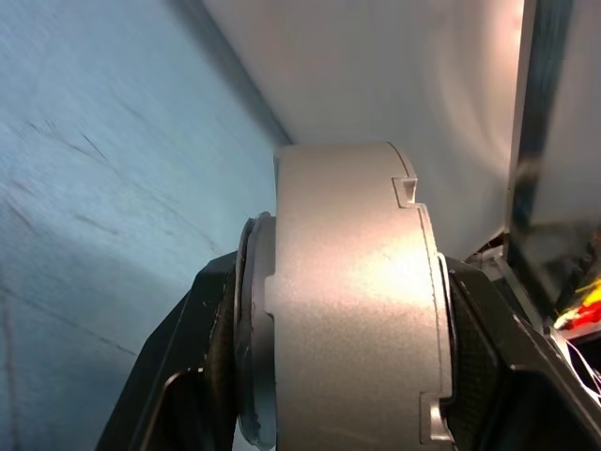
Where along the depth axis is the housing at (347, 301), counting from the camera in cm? From where the picture was taken, the housing at (347, 301) is about 6.5cm away.
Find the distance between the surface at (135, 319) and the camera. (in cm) From the viewpoint of this photo, the surface at (135, 319) is 15.2cm away.
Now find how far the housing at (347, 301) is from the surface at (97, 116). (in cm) The direct distance between the surface at (97, 116) and the housing at (347, 301) works out to 17.2cm.
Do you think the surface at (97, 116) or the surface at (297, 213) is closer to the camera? Between the surface at (97, 116) and the surface at (297, 213), the one that comes first in depth is the surface at (297, 213).
